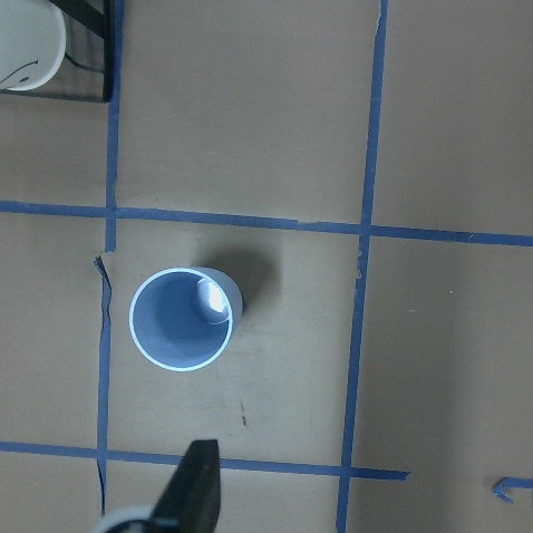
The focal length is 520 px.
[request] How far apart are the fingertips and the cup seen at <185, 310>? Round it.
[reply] approx. 14 inches
